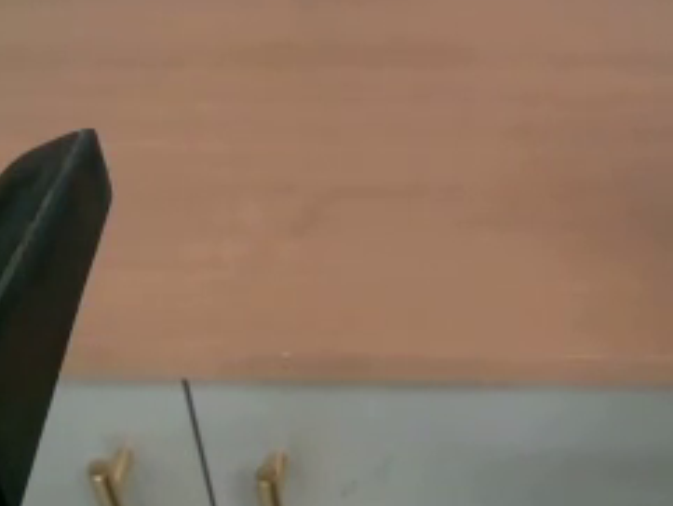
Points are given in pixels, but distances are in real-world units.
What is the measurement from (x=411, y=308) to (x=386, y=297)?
14 mm

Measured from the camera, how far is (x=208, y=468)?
0.455 m

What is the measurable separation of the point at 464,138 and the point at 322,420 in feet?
0.620

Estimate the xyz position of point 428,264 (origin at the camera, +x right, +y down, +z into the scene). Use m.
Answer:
(0.045, 0.005, 0.445)

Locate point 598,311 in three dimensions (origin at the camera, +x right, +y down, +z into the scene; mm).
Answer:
(121, 26, 415)

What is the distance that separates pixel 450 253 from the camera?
45.1 centimetres

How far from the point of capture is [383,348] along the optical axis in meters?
0.409

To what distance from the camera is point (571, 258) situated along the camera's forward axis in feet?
1.450

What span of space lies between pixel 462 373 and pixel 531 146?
6.55 inches

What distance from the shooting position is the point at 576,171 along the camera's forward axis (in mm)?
490

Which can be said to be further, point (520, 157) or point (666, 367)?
point (520, 157)

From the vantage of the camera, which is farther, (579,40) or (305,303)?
(579,40)

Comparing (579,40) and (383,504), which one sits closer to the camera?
(383,504)

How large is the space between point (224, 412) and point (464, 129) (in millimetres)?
216

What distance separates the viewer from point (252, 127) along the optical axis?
53.6 centimetres

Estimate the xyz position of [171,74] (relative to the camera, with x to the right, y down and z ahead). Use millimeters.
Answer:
(-104, -115, 585)

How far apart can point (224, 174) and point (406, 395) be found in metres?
0.174

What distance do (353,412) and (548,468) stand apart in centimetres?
10.7

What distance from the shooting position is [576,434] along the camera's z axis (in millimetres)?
425

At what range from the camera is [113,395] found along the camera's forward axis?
0.415m

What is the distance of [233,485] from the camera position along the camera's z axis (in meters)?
0.467
